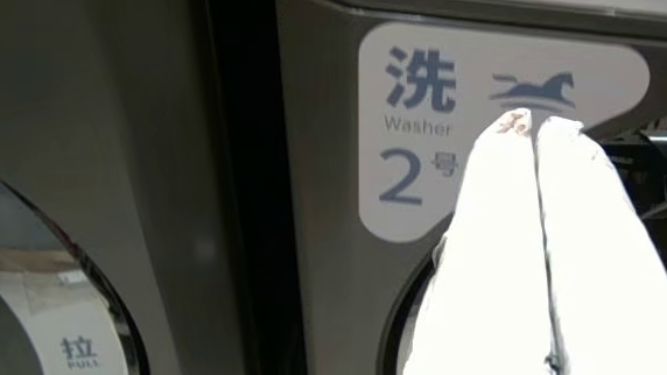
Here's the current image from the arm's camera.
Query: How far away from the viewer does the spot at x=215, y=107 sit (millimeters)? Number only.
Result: 484
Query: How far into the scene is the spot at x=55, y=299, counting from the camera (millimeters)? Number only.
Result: 558
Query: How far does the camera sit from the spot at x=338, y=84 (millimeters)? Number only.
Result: 417
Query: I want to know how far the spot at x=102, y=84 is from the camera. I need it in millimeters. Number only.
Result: 444
